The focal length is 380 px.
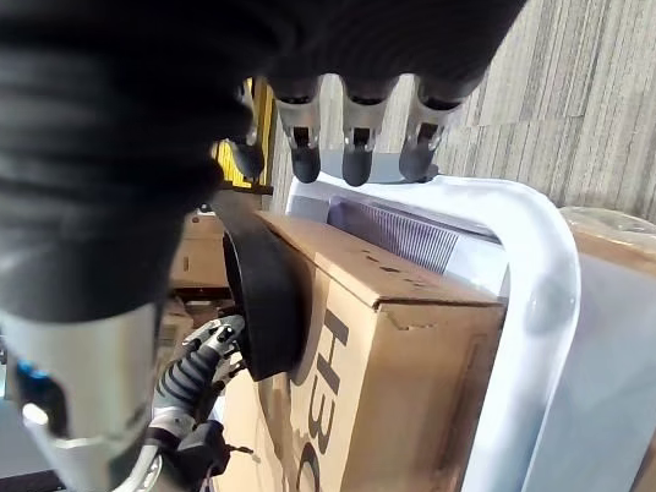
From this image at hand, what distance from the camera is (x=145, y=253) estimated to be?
74 mm

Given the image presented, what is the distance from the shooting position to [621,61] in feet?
1.988

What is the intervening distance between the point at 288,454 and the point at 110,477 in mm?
195

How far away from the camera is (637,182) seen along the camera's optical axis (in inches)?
22.77

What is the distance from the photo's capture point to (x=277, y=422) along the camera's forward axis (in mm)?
337

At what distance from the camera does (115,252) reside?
69mm

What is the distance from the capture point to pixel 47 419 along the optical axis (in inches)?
3.98

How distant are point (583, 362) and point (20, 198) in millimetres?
290

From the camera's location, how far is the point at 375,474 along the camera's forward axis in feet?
0.763

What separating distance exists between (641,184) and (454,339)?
0.539m

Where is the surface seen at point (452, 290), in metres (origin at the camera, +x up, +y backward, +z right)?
(-0.026, -0.230, 0.073)

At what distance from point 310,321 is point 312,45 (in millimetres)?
223

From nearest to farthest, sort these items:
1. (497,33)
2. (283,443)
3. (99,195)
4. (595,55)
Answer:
1. (99,195)
2. (497,33)
3. (283,443)
4. (595,55)

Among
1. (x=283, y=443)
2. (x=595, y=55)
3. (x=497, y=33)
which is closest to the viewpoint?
(x=497, y=33)

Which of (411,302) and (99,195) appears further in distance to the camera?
(411,302)

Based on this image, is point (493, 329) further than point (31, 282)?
Yes

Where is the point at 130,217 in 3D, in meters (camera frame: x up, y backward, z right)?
(0.005, -0.066, -0.034)

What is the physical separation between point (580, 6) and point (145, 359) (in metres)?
0.855

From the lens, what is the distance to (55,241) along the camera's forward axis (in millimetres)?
64

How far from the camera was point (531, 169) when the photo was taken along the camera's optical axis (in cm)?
72.5

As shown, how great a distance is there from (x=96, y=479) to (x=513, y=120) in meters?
0.835

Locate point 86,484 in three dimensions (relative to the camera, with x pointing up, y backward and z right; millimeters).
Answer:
(-83, -130, -85)

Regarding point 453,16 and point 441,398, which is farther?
point 441,398
